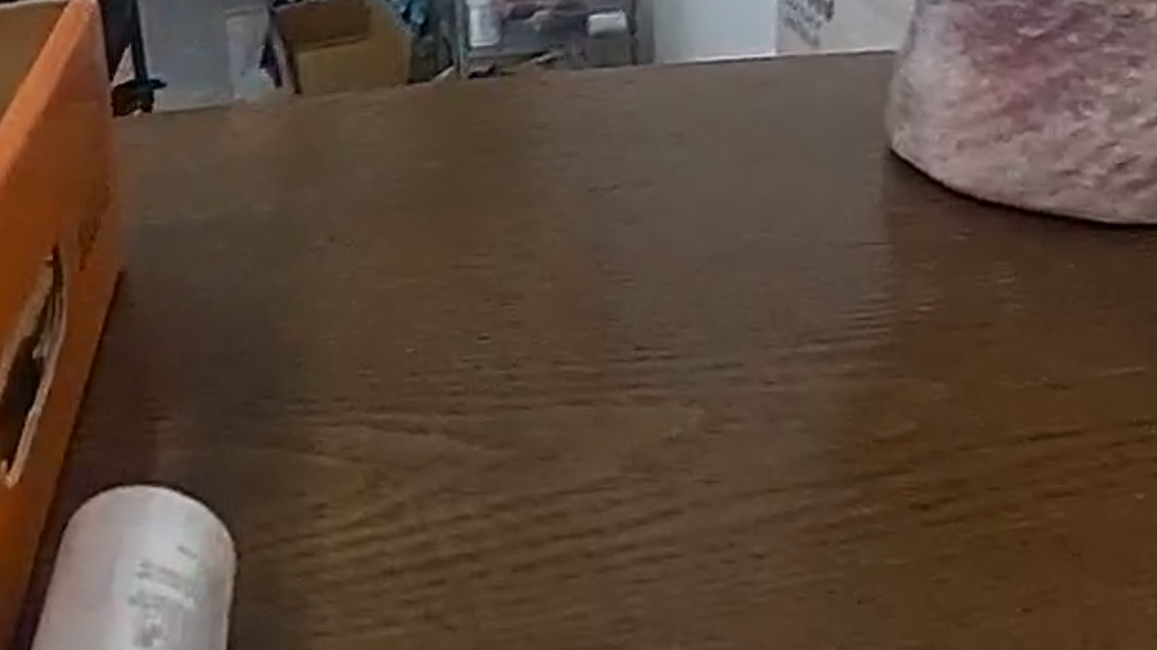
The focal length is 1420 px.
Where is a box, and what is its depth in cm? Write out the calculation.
Pixel: (346, 48)
Endpoints: (282, 53), (406, 36)
Size in the image = √((406 − 282)² + (53 − 36)²) = 125 px
True size ≈ 19.4 cm
Distance = focal length × true size / size in the image = 1420 × 19.4 / 125 = 220.4 cm
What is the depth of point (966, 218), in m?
0.341
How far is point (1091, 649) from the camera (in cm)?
20.4
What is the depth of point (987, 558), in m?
0.227
